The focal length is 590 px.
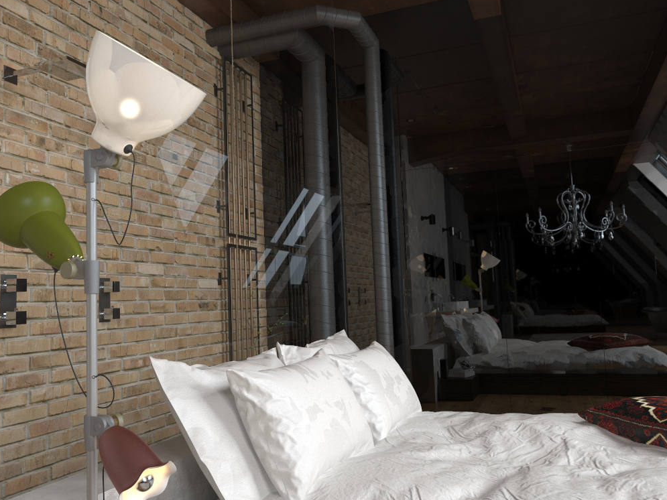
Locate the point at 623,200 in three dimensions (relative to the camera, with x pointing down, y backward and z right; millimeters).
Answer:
(-351, -4227, 2068)

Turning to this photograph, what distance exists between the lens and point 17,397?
1.56 meters

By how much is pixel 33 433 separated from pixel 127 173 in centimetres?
87

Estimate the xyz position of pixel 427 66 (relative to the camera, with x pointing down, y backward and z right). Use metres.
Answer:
(-1.49, -4.81, 0.76)

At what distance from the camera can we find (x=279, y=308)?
3.04 m

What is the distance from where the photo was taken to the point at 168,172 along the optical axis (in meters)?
2.24

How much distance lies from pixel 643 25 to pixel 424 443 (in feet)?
11.9

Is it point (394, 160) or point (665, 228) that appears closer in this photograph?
point (665, 228)

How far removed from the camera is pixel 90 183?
1358mm

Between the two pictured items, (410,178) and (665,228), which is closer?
(665,228)

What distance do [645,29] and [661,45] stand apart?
6.5 inches

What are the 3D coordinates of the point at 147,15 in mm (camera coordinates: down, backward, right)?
(-859, -2180, -683)

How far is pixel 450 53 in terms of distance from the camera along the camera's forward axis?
4.75 metres

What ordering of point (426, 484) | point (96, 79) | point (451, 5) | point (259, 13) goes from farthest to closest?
1. point (451, 5)
2. point (259, 13)
3. point (426, 484)
4. point (96, 79)

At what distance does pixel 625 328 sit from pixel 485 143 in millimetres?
1690

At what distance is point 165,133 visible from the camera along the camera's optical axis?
135cm

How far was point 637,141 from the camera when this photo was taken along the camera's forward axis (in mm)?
4219

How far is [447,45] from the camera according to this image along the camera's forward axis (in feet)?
15.6

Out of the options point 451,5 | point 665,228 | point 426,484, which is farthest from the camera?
point 451,5

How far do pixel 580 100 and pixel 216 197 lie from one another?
3082mm

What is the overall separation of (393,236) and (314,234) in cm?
140

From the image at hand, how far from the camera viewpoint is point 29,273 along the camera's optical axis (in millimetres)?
1619

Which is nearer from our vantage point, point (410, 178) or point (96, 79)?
point (96, 79)
